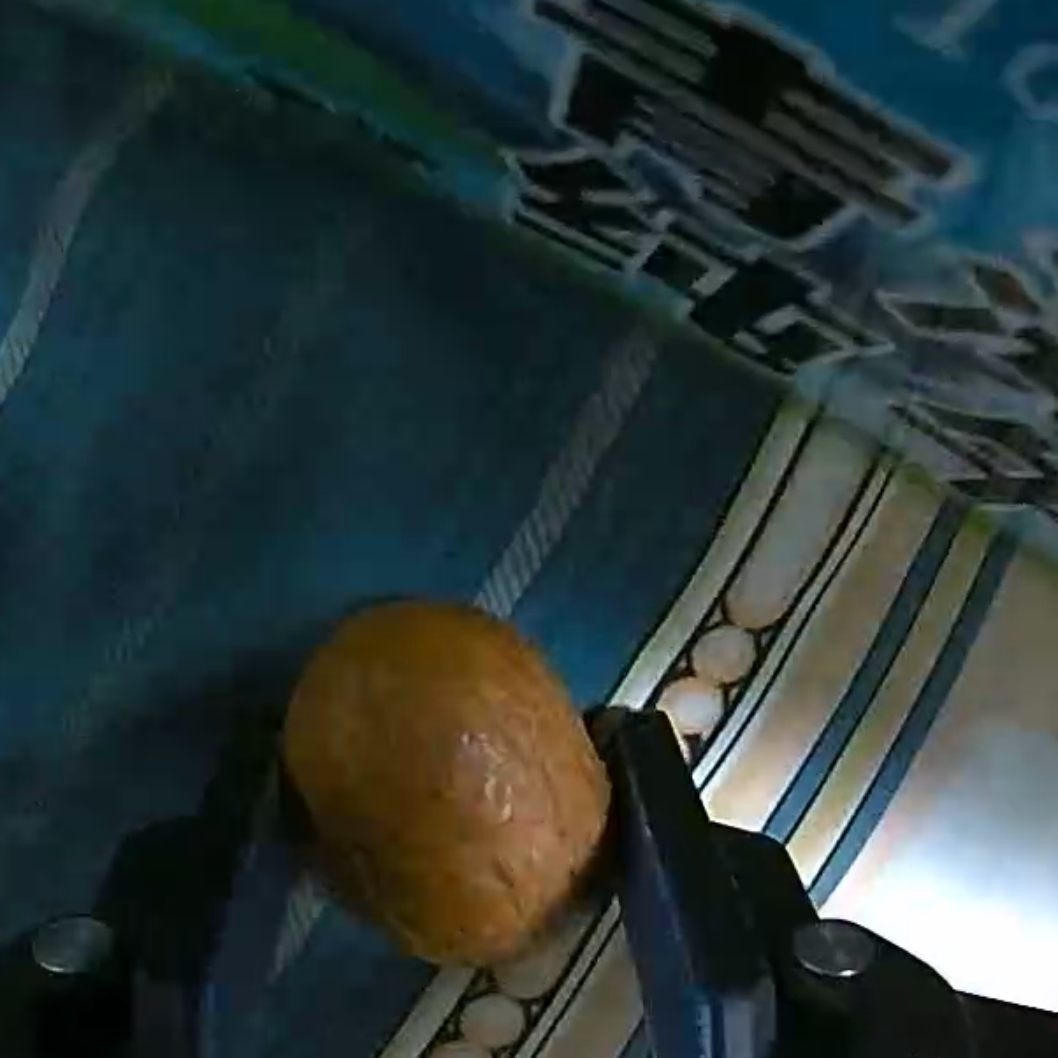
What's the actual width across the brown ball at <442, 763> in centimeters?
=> 2.9 centimeters
